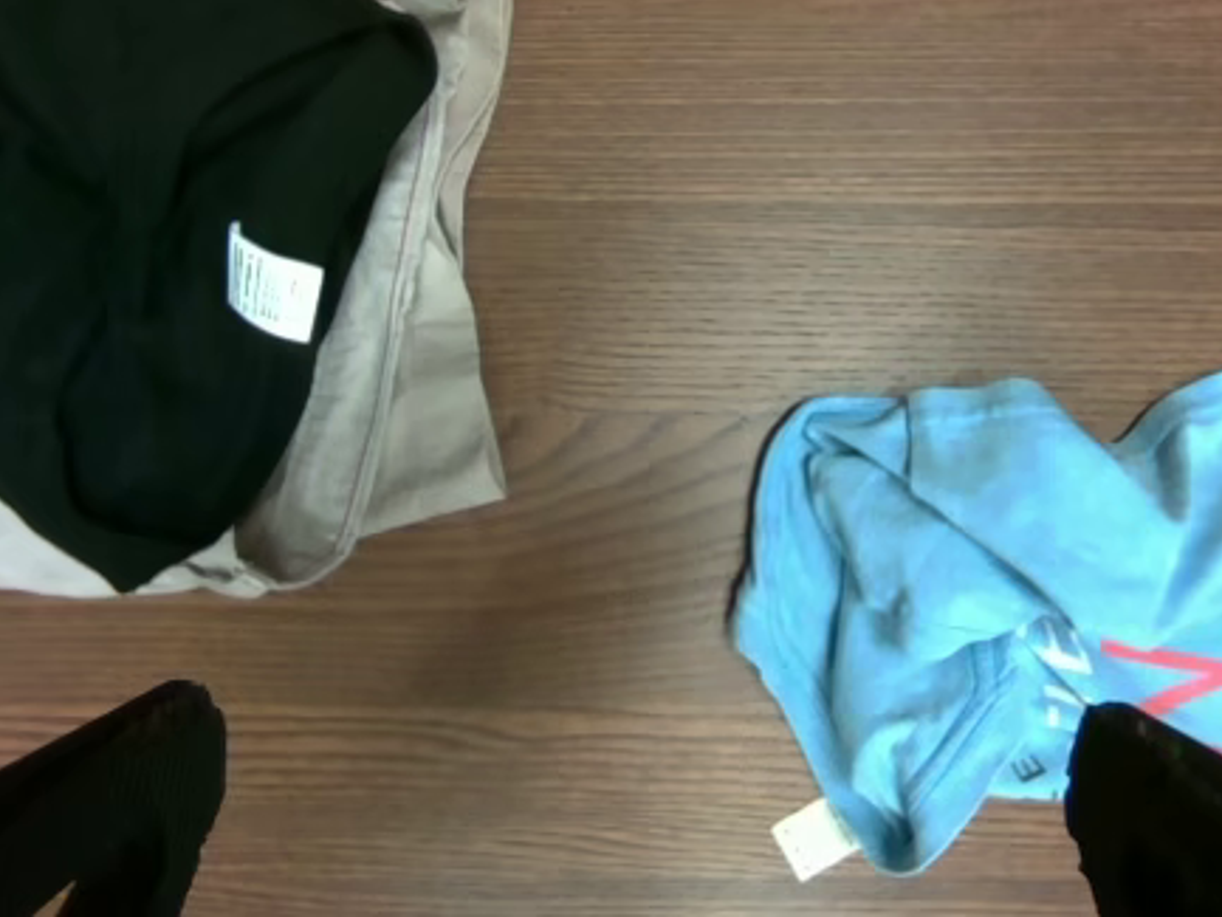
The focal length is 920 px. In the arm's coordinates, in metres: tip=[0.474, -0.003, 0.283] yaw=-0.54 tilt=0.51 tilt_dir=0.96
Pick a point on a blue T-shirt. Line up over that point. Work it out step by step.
Blue T-shirt: pixel (1017, 574)
Spot straight below the gripper: (623, 525)
Gap right in the image ~ 0.149 m
Gap up in the image ~ -0.013 m
Image right, in the arm's axes = (cos(yaw), sin(yaw)) = (cos(-0.54), sin(-0.54)) = (0.858, -0.514)
Image up, in the arm's axes = (-sin(yaw), cos(yaw)) = (0.514, 0.858)
Move = gap right * image right + gap up * image up = 0.149 * (0.858, -0.514) + (-0.013) * (0.514, 0.858) = (0.121, -0.088) m
Target = tip + move = (0.474, -0.003) + (0.121, -0.088) = (0.595, -0.091) m
Distance to move = sqrt(0.121**2 + (-0.088)**2) = 0.150 m
Already lined up (within 0.02 m)? 0.150 >= 0.02, so no
